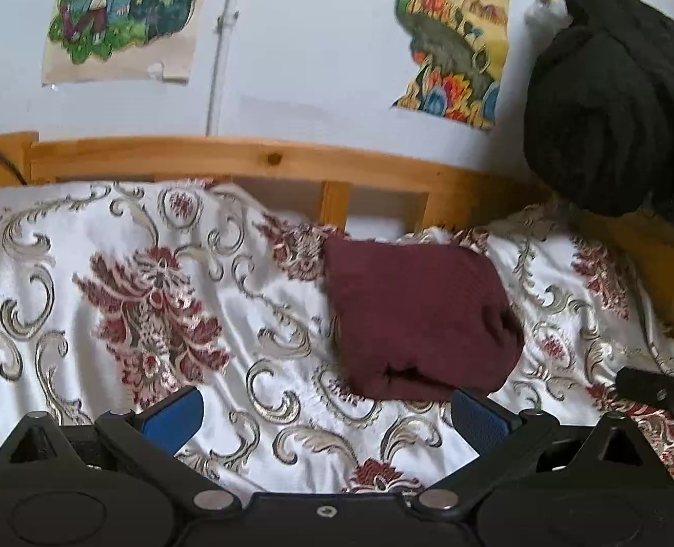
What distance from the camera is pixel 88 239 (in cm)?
32.5

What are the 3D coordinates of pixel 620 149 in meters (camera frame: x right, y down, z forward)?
(0.402, -0.183, 0.417)

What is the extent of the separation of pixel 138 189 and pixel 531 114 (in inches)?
21.84

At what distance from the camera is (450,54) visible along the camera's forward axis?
2.051 ft

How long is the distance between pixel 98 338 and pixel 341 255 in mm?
323

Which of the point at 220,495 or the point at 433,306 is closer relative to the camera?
the point at 220,495

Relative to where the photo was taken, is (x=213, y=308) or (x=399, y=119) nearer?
(x=213, y=308)

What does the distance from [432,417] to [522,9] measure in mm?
831

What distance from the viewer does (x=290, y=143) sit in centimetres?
54.8

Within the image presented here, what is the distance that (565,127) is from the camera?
0.446 m

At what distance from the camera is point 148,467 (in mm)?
65

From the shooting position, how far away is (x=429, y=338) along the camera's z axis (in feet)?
1.209

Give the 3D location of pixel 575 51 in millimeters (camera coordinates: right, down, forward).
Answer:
(365, -347, 431)

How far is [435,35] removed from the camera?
0.601m

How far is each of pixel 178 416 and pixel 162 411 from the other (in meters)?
0.010

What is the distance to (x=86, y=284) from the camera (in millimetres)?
287

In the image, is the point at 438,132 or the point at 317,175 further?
the point at 438,132

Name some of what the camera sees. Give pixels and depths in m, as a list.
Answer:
- pine rail (241, 159): 0.532 m
- black quilted coat (620, 113): 0.392 m
